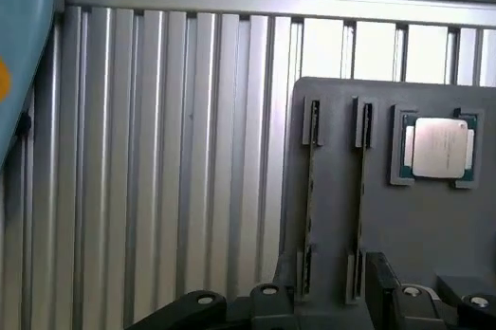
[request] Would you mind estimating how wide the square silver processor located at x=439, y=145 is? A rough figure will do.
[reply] 4 cm
